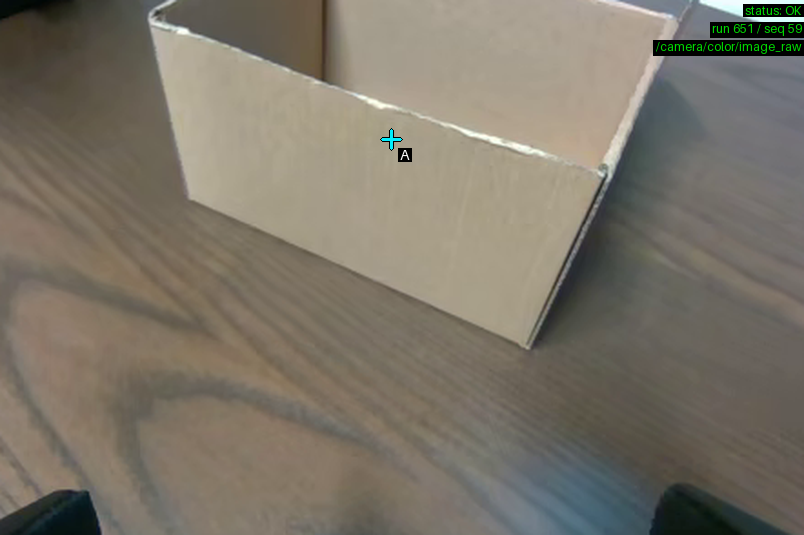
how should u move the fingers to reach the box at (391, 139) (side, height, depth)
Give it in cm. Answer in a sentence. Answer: It's 0.8 cm right, 3.9 cm up and 16.4 cm forward.
